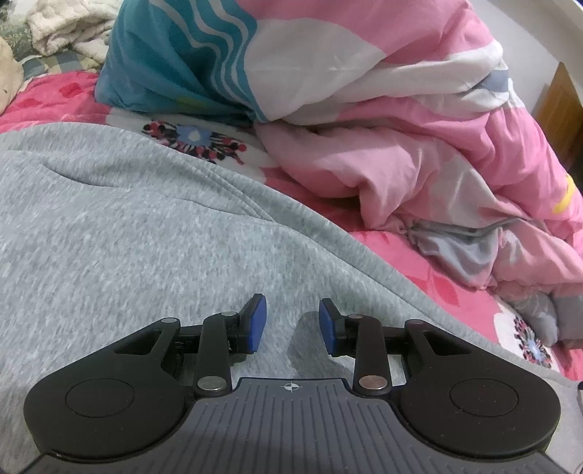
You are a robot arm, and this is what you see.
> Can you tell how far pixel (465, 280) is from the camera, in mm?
302 millimetres.
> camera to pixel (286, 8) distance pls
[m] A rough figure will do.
0.17 metres.
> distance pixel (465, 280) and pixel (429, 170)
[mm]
155 millimetres.
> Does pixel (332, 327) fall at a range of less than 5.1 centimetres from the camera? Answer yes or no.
No.
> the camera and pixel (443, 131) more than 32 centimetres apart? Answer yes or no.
No.
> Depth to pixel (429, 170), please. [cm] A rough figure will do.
26 centimetres.
